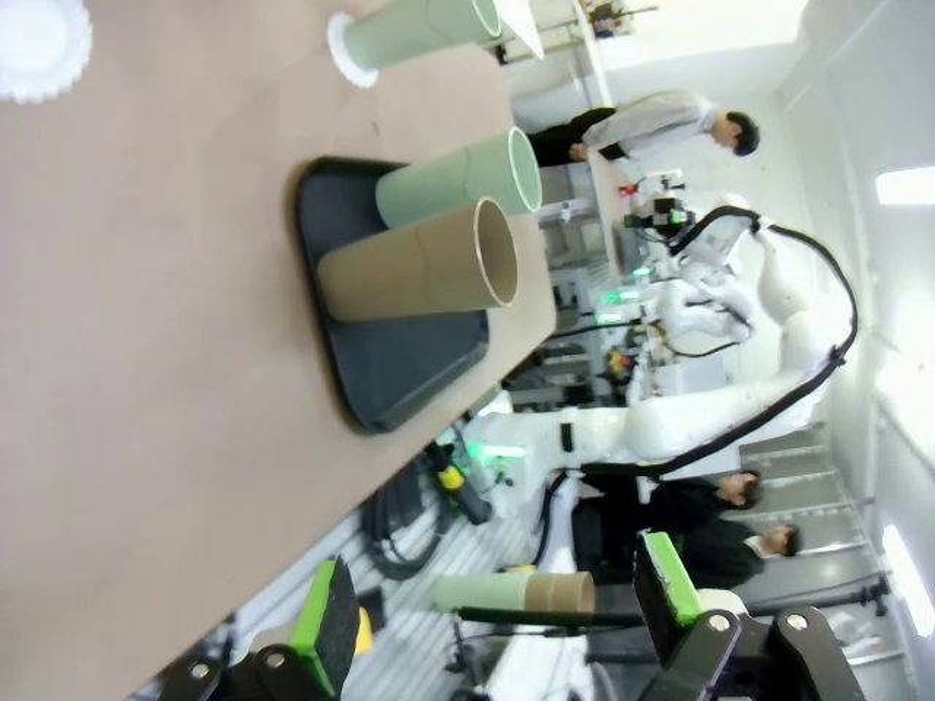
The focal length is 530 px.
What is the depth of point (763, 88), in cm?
386.9
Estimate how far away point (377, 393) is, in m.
0.508
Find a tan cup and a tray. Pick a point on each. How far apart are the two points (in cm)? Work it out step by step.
Tan cup: at (449, 262), depth ~ 37.9 cm
Tray: at (390, 364), depth ~ 53.5 cm
Difference in the image plane ~ 9.9 cm
Depth difference = 53.5 - 37.9 = 15.6 cm
Distance = sqrt(difference in the image plane**2 + depth difference**2) = sqrt(9.9**2 + 15.6**2) = 18.5 cm
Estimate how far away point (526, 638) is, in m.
0.951
